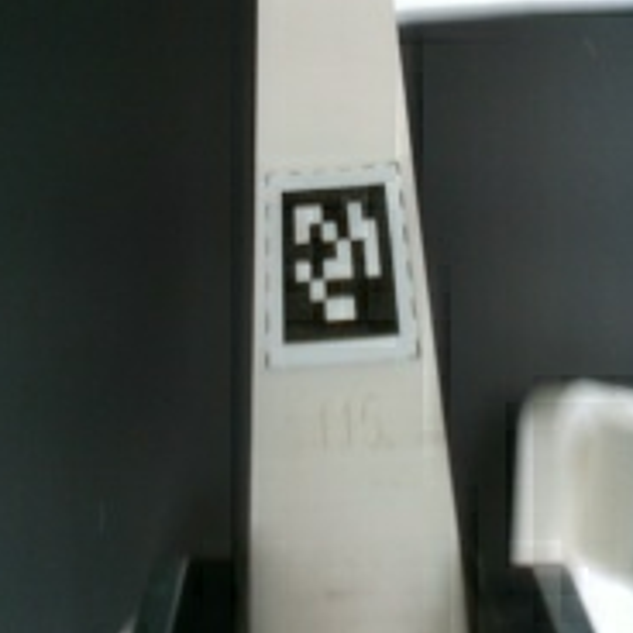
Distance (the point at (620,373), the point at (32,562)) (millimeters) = 262
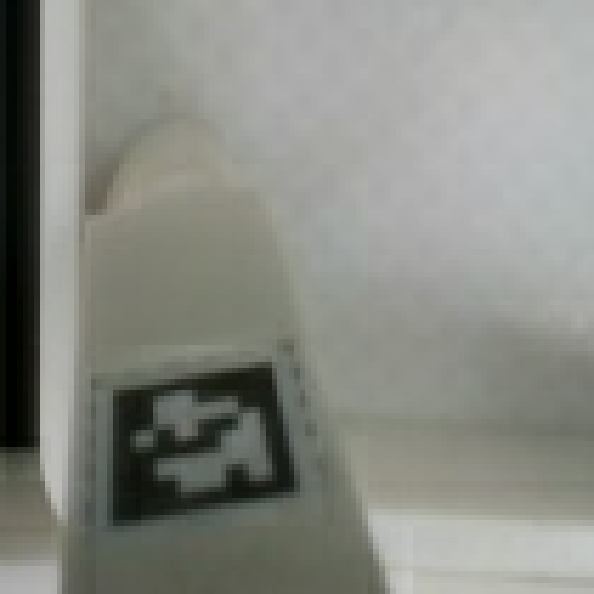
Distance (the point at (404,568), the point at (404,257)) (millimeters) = 38
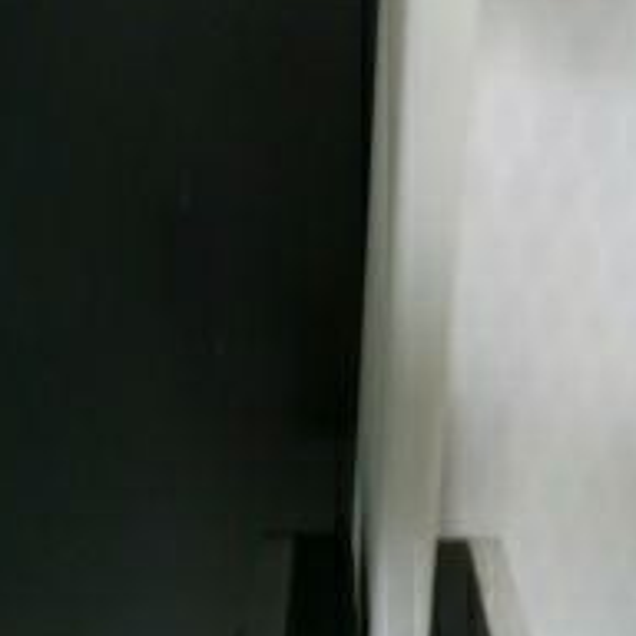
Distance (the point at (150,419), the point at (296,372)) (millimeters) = 28
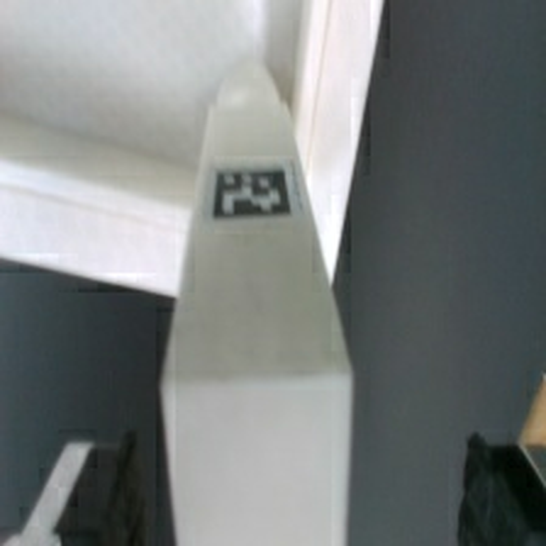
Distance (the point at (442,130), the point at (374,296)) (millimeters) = 64
